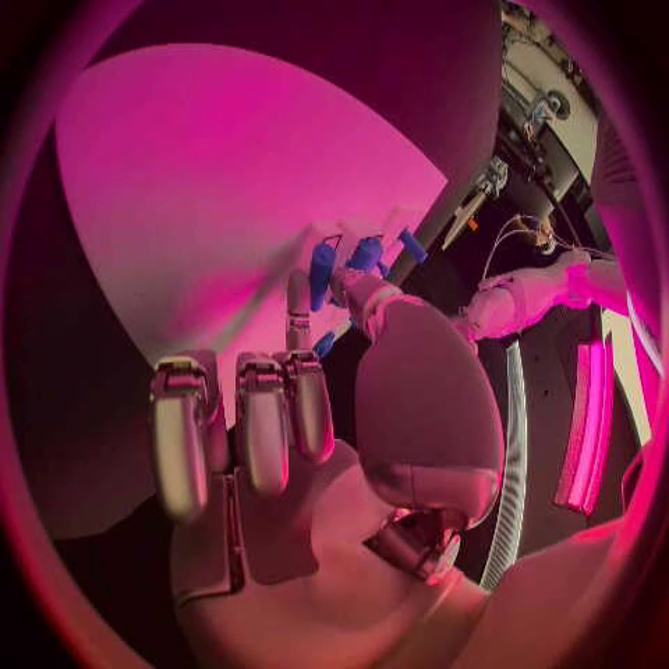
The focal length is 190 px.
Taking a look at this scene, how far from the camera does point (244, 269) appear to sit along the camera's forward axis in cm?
10.0

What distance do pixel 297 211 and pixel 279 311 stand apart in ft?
0.27

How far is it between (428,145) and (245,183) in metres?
0.17

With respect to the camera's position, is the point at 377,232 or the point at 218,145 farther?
the point at 377,232

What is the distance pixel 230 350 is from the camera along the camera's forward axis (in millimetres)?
147

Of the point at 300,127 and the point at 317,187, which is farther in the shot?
the point at 317,187

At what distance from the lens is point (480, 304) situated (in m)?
0.34

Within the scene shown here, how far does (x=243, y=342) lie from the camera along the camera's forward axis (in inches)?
6.03

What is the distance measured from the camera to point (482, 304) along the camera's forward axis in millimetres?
332

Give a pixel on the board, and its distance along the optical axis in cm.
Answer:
(195, 183), 4.9 cm

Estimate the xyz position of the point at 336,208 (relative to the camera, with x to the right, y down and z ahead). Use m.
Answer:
(0.005, -0.070, 0.119)

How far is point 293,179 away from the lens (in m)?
0.08

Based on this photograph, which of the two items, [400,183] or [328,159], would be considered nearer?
[328,159]

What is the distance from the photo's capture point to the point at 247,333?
0.15 meters

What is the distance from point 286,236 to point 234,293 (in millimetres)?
43

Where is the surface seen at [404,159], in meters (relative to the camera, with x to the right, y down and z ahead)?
(0.064, -0.119, 0.125)

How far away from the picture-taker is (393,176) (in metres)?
0.13

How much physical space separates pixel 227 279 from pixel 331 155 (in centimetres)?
7.9
